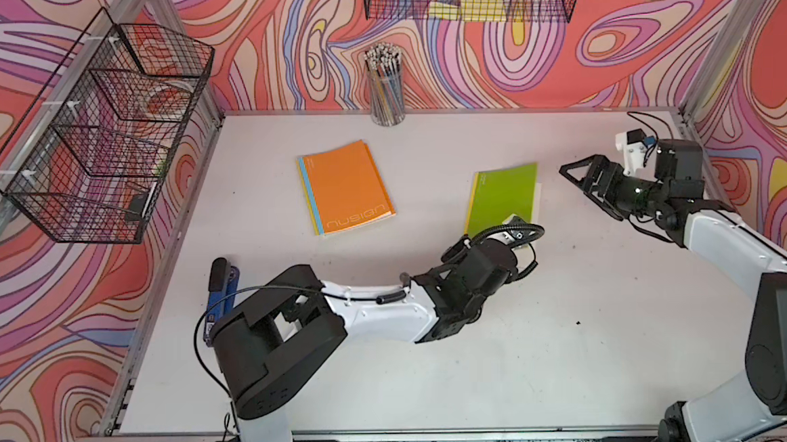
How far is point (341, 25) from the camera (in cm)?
107.5
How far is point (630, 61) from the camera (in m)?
1.157
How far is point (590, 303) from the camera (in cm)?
91.7
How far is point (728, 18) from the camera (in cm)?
106.2
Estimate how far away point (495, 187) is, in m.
1.072
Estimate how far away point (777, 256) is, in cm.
53.2
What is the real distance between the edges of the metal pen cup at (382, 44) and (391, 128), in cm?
20.2
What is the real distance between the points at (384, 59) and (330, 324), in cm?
70.2
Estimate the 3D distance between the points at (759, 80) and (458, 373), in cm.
85.4
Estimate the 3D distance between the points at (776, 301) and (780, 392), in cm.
8.3
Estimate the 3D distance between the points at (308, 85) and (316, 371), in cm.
84.6
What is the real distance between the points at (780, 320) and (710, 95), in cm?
86.1
